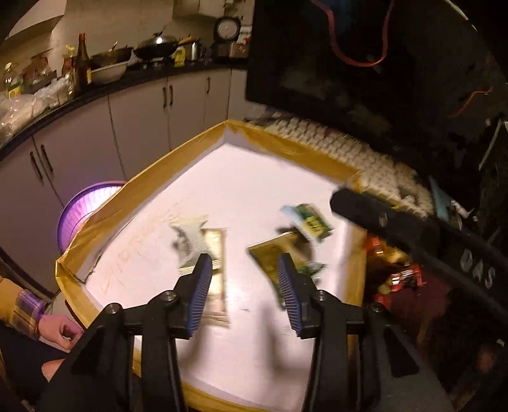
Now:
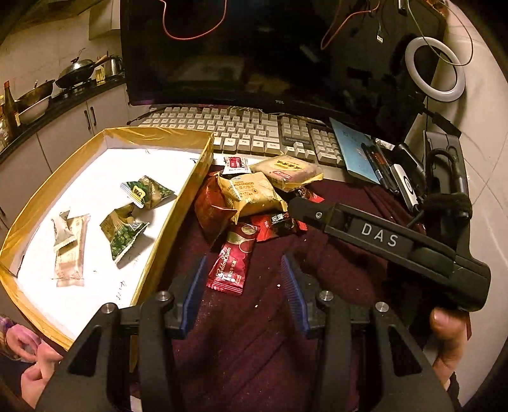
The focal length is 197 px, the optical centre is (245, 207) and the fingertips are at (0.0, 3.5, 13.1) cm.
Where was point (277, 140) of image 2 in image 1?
[395, 190]
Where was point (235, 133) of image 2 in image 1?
[365, 172]
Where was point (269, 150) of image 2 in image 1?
[391, 199]
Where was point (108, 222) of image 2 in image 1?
[272, 253]
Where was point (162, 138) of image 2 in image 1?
[300, 155]
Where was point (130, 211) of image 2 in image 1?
[295, 243]
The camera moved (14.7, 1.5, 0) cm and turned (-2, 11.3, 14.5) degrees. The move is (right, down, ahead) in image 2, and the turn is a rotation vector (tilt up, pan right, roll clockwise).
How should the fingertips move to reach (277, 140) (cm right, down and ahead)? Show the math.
Same point in image 1: (395, 190)
Lens distortion: too large to triangulate
Estimated depth ≈ 33.2 cm
Right of the camera ≈ 5.7 cm
Down from the camera ≈ -12.1 cm
From the fingertips = (right, down, depth) − fingertips = (5.7, -12.1, 33.2) − (0.0, 3.5, 13.1) = (5.7, -15.6, 20.1) cm
Would the fingertips close on that exact spot? no
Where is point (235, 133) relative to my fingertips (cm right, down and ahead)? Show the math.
Same point in image 1: (365, 172)
Lens distortion: too large to triangulate
Estimated depth ≈ 33.9 cm
Right of the camera ≈ -1.8 cm
Down from the camera ≈ -13.6 cm
From the fingertips = (right, down, depth) − fingertips = (-1.8, -13.6, 33.9) − (0.0, 3.5, 13.1) = (-1.8, -17.1, 20.8) cm
Would the fingertips close on that exact spot? no
